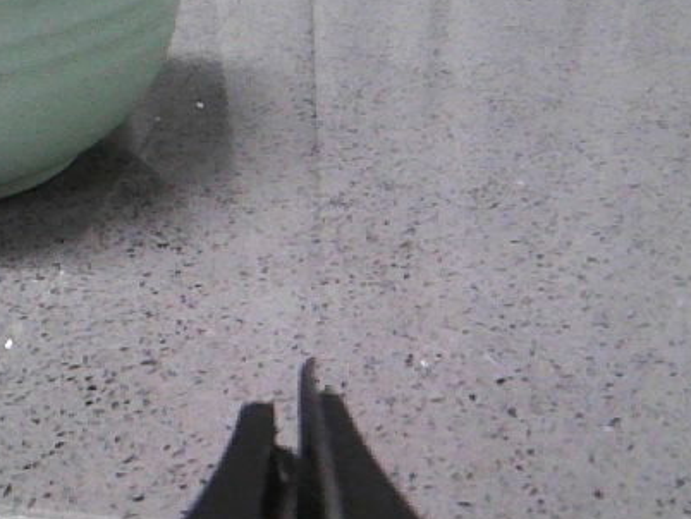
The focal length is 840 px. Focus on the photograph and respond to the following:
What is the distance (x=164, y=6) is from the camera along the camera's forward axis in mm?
284

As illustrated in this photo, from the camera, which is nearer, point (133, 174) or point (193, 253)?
point (193, 253)

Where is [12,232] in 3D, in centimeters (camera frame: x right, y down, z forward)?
(-11.3, -0.9, 28.1)

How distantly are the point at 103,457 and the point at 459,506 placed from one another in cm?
8.3

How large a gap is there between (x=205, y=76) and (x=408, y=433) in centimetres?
25.0

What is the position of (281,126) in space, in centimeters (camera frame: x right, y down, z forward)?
(-2.7, -5.6, 35.4)

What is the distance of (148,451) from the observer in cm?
20.1

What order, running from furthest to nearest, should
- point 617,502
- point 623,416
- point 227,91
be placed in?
1. point 227,91
2. point 623,416
3. point 617,502

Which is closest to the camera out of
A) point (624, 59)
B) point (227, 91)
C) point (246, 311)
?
point (246, 311)

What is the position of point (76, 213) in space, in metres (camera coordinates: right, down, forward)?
(-0.095, -0.016, 0.292)

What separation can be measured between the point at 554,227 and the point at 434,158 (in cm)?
6.1

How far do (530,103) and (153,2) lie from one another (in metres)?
0.17

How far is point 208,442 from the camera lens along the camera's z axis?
204 mm

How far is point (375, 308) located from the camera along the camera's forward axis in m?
0.25

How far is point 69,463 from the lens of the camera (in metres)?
0.20

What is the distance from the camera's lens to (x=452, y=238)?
27.9 centimetres

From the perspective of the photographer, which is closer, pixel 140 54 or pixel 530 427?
pixel 530 427

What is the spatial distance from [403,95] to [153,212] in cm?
13.9

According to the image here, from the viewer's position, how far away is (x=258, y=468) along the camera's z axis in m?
0.09

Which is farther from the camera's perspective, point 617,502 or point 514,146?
point 514,146

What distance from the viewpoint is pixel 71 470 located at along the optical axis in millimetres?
196

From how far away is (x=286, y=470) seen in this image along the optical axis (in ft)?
0.31

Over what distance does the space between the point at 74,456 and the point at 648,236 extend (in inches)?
7.39
